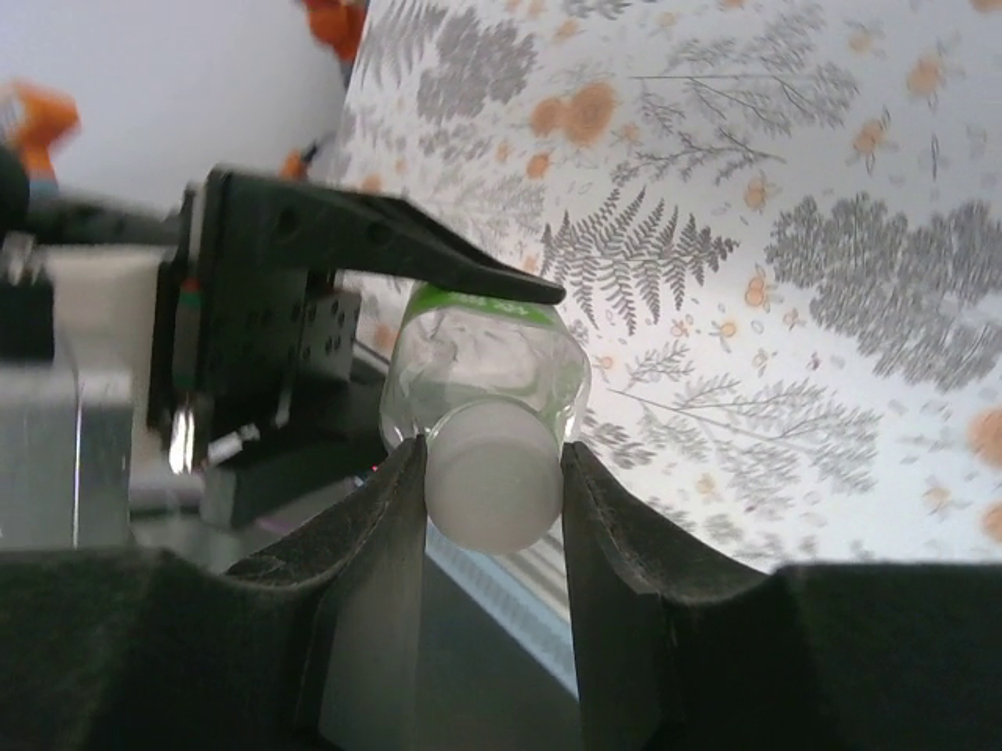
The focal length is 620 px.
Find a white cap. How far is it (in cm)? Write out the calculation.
Position in the image: (492, 476)
Opposite edges: (493, 399), (493, 553)
Apparent size = 553 − 399 = 154 px
True size ≈ 3.5 cm
Distance = focal length × true size ÷ apparent size = 620 × 3.5 ÷ 154 = 14.1 cm
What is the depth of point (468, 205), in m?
0.543
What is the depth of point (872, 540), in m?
0.311
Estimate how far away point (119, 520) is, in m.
0.123
